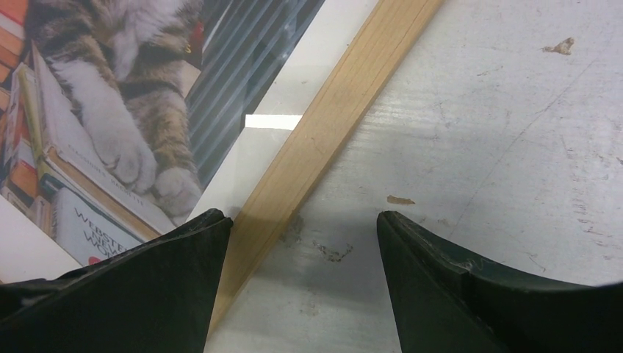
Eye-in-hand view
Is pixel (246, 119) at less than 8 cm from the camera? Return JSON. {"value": false}
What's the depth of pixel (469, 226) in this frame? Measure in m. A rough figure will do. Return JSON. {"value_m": 0.14}
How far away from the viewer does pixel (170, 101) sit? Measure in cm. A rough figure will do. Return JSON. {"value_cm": 16}
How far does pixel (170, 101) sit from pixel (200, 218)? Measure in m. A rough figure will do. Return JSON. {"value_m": 0.07}
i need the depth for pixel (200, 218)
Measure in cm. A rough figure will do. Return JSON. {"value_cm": 13}
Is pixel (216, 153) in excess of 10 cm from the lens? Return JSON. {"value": true}
